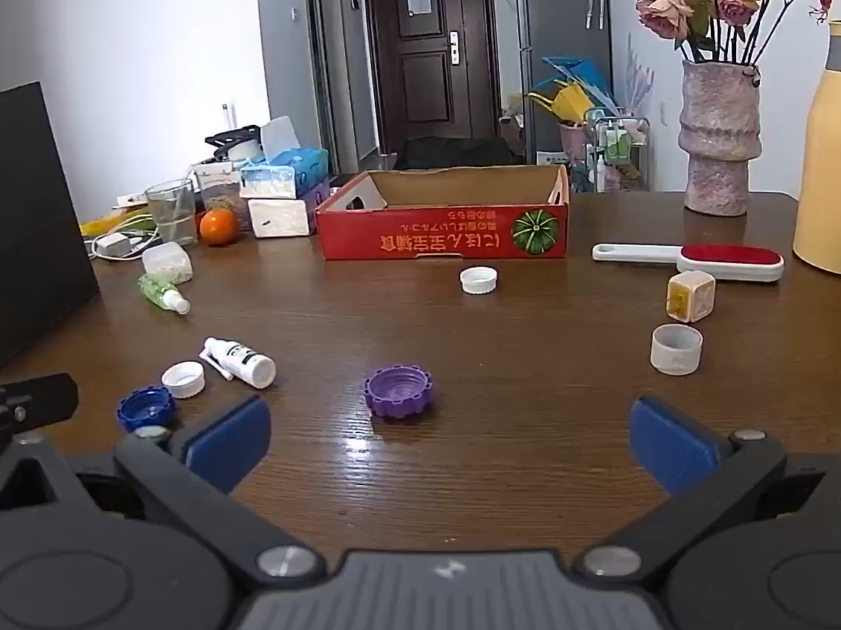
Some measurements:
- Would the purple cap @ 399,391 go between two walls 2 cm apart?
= no
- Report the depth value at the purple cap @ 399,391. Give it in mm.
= 434
